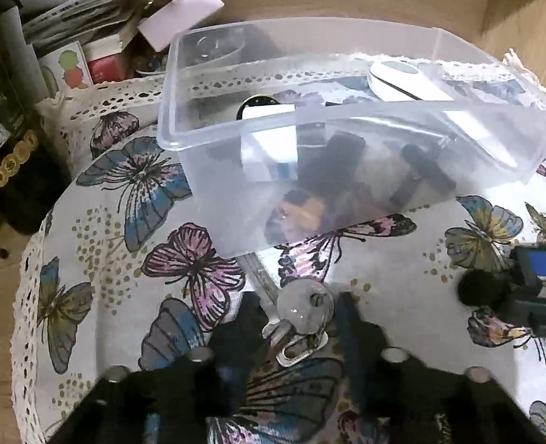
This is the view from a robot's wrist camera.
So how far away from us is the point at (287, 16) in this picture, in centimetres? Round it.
It's about 27 centimetres away.
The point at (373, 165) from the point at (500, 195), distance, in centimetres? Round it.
Just about 13 centimetres.
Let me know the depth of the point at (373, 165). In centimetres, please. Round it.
11 centimetres, roughly.
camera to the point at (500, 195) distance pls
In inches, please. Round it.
Close to 6 inches.
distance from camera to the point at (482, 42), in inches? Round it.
13 inches from the camera.
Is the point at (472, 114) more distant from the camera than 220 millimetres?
no
